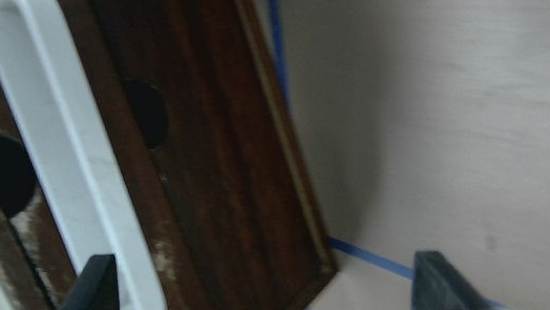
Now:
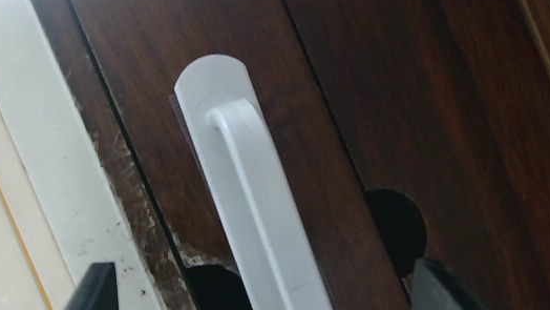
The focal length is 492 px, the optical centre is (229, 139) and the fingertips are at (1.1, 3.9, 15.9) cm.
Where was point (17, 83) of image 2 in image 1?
out of view
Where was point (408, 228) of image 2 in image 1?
[154, 112]
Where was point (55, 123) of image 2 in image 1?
out of view
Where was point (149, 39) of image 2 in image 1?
out of view
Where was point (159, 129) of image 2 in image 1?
out of view
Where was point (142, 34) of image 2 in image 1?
out of view
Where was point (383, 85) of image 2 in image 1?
out of view
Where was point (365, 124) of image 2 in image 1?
[122, 28]
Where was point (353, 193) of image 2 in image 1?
[113, 81]
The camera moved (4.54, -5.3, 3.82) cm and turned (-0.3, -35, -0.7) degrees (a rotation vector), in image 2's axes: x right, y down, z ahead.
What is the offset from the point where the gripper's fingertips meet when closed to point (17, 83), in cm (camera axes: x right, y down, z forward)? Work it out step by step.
Same point in image 1: out of view, so can't triangulate
Estimated depth ≈ 19.3 cm
Right of the camera = (x - centre x) × depth / focal length = (17 - 229) × 19.3 / 492 = -8.3 cm
Down from the camera = (y - centre y) × depth / focal length = (83 - 139) × 19.3 / 492 = -2.2 cm
From the fingertips = (right, down, depth) - fingertips = (-8.3, -2.2, 19.3) - (1.1, 3.9, 15.9) = (-9.4, -6.1, 3.4) cm
Is that point where the fingertips would close? no
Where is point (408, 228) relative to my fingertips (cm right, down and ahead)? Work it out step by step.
Same point in image 1: (154, 112)
Lens distortion: small
Without the rotation = (154, 112) rotated by (0.3, 35, 0.7) degrees = (473, 107)
Parallax in y = 107 - 228 = -121 px
Pixels from centre = 107 - 139 = -32 px
Depth = (focal length × move down - pixels from centre × move ahead) / parallax = (492 × (-5.3) - (-32) × 3.82) / (-121) = (-2607.6 - (-122.24)) / (-121) = -2485.36 / (-121) = 20.5 cm
Right of the camera = (x - centre x) × depth / focal length = (408 - 229) × 20.5 / 492 = 7.5 cm
Down from the camera = (y - centre y) × depth / focal length = (228 - 139) × 20.5 / 492 = 3.7 cm
From the fingertips = (right, down, depth) - fingertips = (7.5, 3.7, 20.5) - (1.1, 3.9, 15.9) = (6.4, -0.2, 4.6) cm
Is that point where the fingertips would close? no
